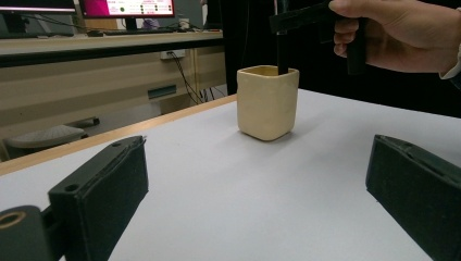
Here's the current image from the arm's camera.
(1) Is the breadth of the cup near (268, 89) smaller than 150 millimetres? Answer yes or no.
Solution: Yes.
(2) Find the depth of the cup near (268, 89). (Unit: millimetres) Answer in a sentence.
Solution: Its depth is about 352 millimetres.
